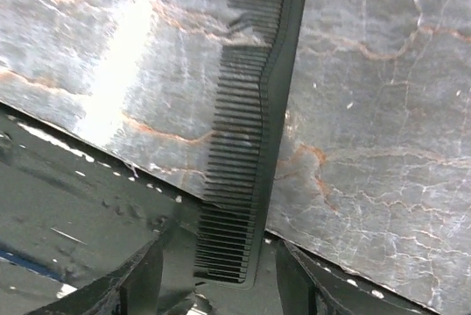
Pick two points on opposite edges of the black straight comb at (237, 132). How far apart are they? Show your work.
Actual size ≈ 2.8 cm
Edge pixels: (213, 128), (280, 140)
Size in the image = √((280 − 213)² + (140 − 128)²) = 68 px
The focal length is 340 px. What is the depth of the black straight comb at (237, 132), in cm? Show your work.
Depth = focal length × actual size / size in the image = 340 × 2.8 / 68 = 14.0 cm
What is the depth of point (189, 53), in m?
0.130
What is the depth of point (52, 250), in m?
0.155
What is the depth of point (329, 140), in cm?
14.2
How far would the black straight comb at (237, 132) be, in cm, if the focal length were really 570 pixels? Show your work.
Depth = focal length × actual size / size in the image = 570 × 2.8 / 68 = 23.5 cm
